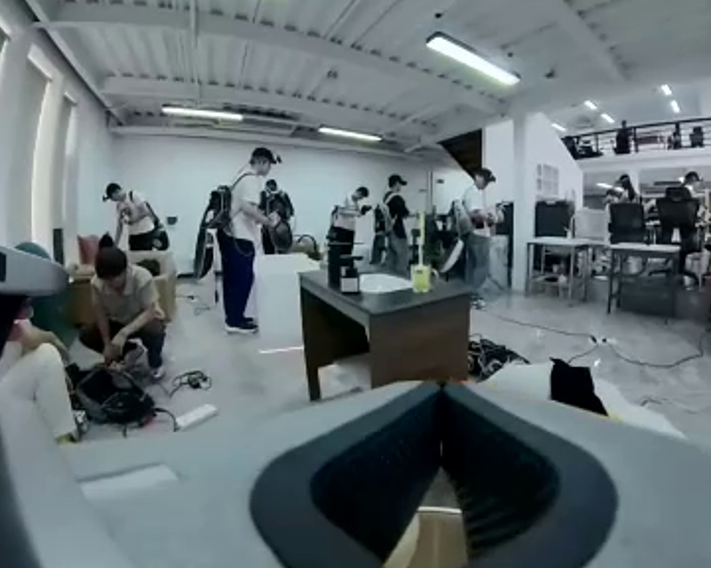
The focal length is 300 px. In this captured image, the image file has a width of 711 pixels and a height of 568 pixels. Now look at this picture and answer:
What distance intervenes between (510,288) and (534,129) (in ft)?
7.79

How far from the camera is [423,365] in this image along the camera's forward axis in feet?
3.56

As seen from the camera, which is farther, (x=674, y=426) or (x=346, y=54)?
(x=346, y=54)

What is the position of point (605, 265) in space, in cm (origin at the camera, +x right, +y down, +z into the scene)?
(338.6, -14.3, 316.2)

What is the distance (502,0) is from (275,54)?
246.4cm

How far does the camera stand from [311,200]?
17.150ft

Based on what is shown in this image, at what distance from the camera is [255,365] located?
87.16 inches

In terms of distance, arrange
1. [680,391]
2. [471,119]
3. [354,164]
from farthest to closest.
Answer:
[354,164]
[471,119]
[680,391]

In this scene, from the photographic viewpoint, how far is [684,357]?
1.35 m

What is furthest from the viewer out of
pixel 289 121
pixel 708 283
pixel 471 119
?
pixel 289 121

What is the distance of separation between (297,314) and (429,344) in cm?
182.3

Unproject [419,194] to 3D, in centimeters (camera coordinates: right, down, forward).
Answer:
(122.2, -177.4, 561.7)

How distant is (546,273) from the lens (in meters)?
3.38

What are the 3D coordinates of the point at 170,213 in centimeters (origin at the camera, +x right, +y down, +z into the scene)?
(-315.0, -105.0, 484.4)

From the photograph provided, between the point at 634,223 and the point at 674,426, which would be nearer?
the point at 674,426

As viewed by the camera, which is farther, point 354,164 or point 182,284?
point 354,164

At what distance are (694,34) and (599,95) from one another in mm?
1287

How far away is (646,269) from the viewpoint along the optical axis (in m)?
2.35

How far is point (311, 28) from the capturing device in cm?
228.5

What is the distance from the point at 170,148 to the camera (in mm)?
4579

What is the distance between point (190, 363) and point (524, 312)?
304.8 centimetres

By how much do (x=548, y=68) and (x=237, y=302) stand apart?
4.07m

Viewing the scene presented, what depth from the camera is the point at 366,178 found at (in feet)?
17.97
